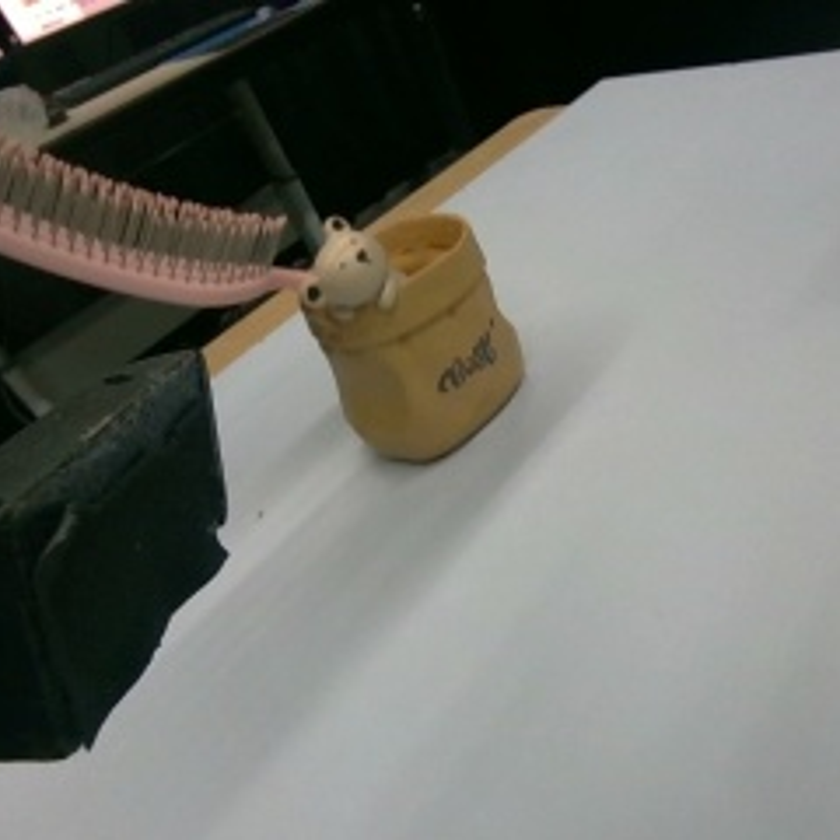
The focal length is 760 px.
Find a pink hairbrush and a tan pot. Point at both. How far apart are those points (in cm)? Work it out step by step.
Pink hairbrush: pixel (61, 218), depth ≈ 22.8 cm
Tan pot: pixel (421, 362), depth ≈ 30.1 cm
Offset in the image plane ≈ 10.8 cm
Depth offset = 30.1 - 22.8 = 7.3 cm
Distance = √(offset in the image plane² + depth offset²) = √(10.8² + 7.3²) = 13.0 cm
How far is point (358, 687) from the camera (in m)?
0.247
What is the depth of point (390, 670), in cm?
24.9
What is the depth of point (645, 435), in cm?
29.6
